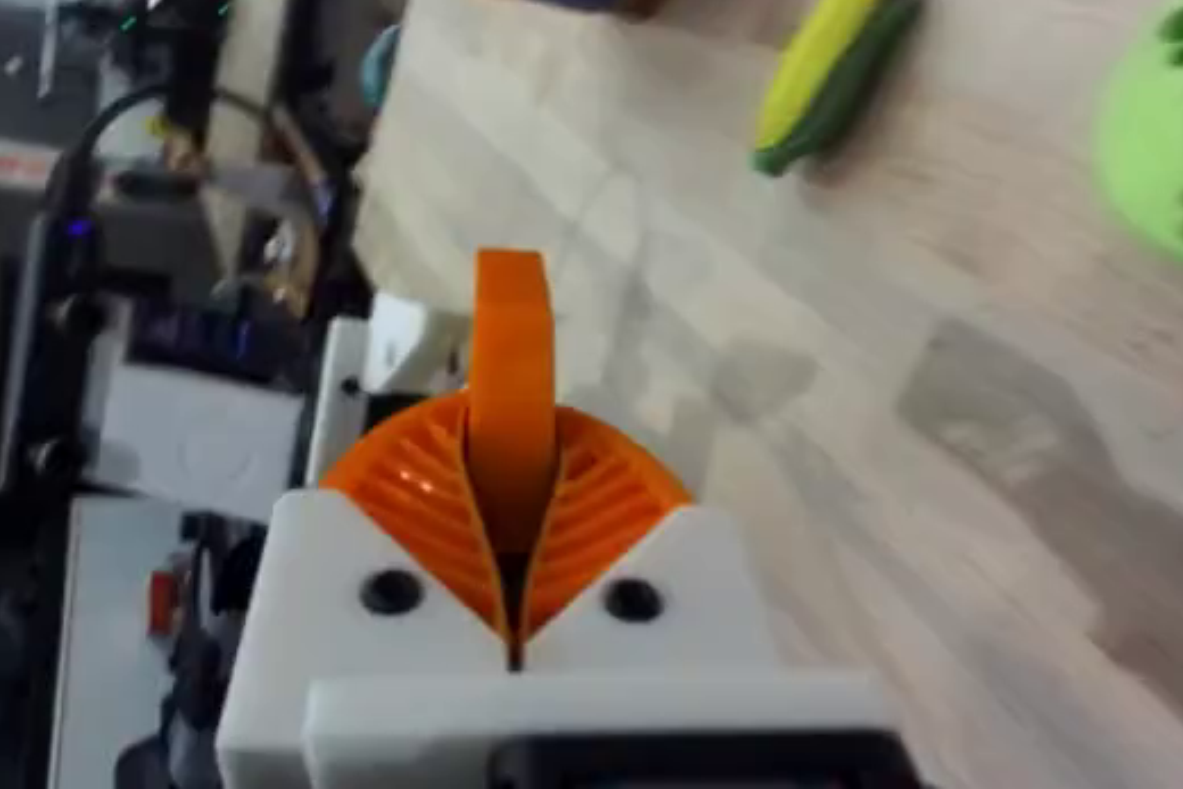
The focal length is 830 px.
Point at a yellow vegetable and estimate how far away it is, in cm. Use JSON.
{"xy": [829, 55], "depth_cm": 33.0}
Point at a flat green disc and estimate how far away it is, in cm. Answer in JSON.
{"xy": [1161, 128], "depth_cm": 23.1}
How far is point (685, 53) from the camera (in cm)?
45.3
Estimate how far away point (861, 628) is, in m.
0.327
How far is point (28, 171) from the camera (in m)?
2.978
